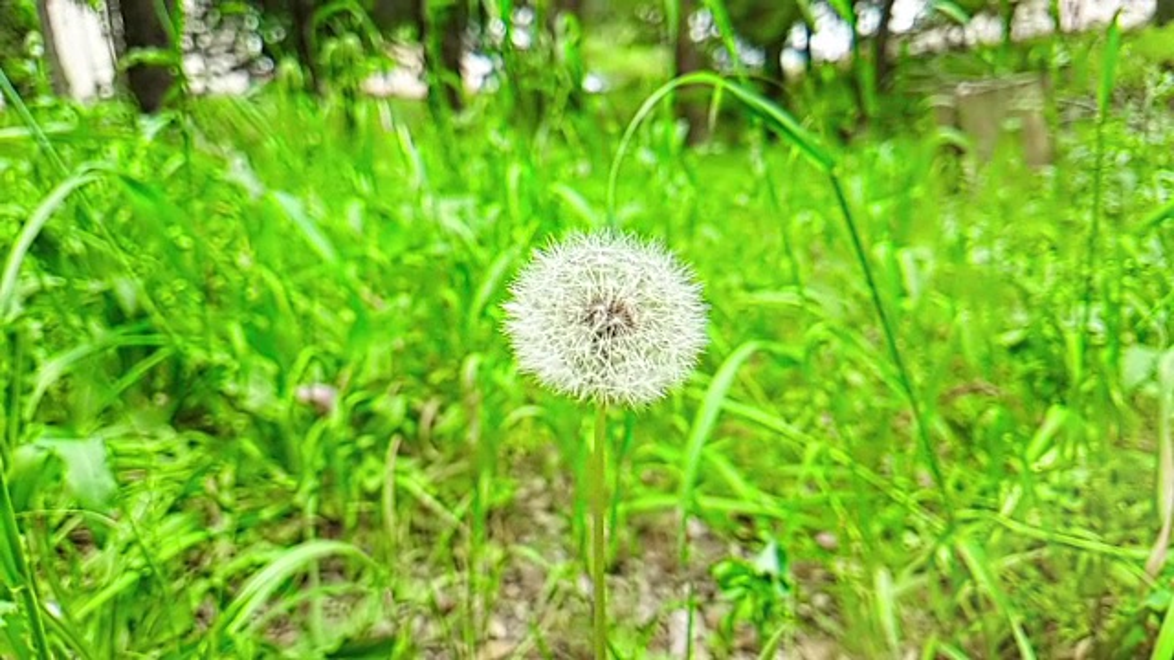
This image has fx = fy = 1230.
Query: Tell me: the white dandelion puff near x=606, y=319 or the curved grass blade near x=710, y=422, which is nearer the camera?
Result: The white dandelion puff
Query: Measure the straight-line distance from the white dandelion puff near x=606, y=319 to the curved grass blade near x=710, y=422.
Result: 6.6 cm
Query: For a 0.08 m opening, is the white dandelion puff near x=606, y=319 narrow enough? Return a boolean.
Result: True
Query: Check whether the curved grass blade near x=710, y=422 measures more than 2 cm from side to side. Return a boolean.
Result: False
